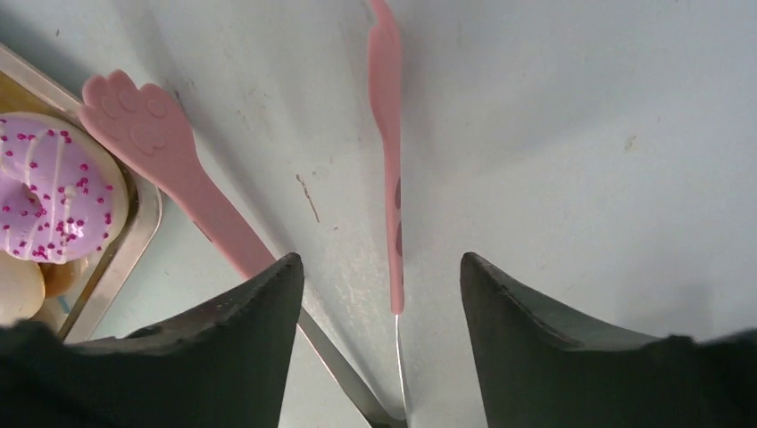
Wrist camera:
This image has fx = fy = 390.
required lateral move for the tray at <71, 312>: left
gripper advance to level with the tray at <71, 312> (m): 0.016
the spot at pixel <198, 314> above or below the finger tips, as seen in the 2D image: below
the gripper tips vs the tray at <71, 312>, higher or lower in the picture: higher
